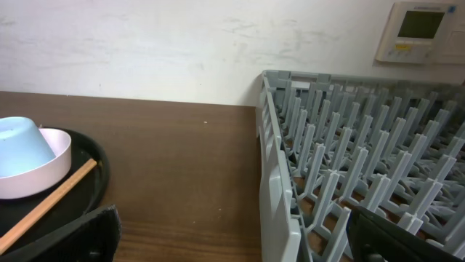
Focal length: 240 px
> Should a hand pushing the light-blue cup toward the gripper rest on its left side, camera's view?
Yes.
> Which half of a mirrored copy of this photo contains the part of the bowl at <22, 185>, right or left?
Right.
> If the robot's leftward approach in the camera view was meant to end in line with the light-blue cup, which error did it make, stopped short or overshot?
Stopped short.
